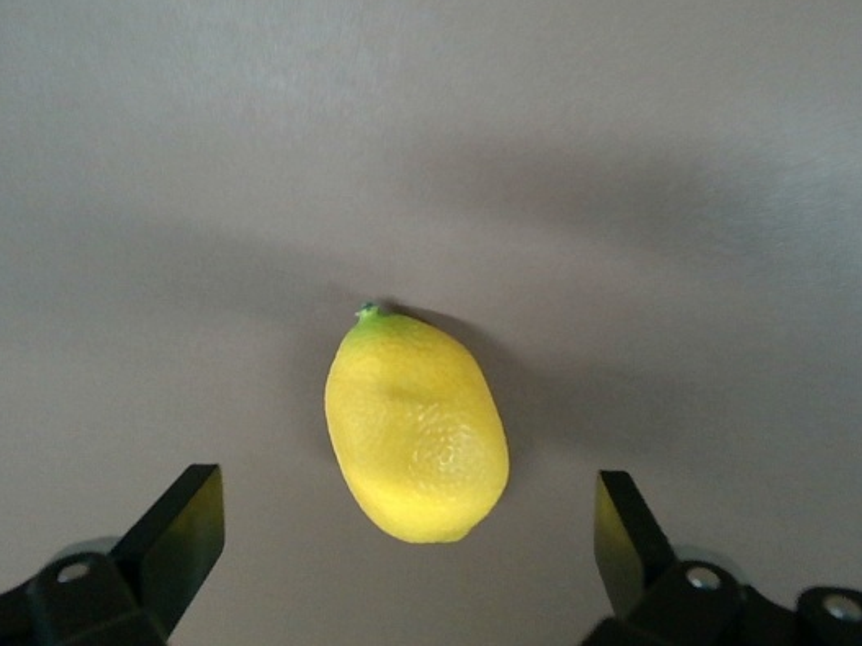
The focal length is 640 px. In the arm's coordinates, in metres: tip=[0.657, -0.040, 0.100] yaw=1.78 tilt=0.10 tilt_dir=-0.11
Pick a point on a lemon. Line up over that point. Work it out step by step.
Lemon: pixel (416, 429)
Spot straight below the gripper: (423, 420)
Error right in the picture ~ -0.002 m
Error up in the picture ~ -0.003 m
Picture right, in the arm's axes = (cos(yaw), sin(yaw)) = (cos(1.78), sin(1.78)) = (-0.208, 0.978)
Picture up, in the arm's axes = (-sin(yaw), cos(yaw)) = (-0.978, -0.208)
Move = error right * picture right + error up * picture up = -0.002 * (-0.208, 0.978) + (-0.003) * (-0.978, -0.208) = (0.003, -0.001) m
Target = tip + move = (0.657, -0.040) + (0.003, -0.001) = (0.660, -0.041) m
Length of the move = sqrt(0.003**2 + (-0.001)**2) = 0.003 m
Lined up already (within 0.02 m)? 0.003 < 0.02, so yes
